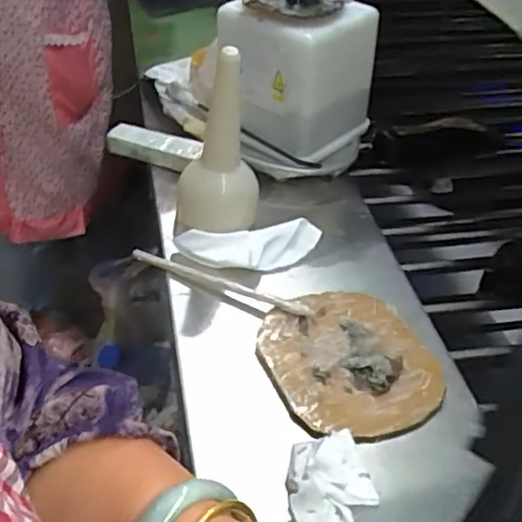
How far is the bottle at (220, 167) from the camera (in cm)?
66.7
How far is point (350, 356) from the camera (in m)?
0.552
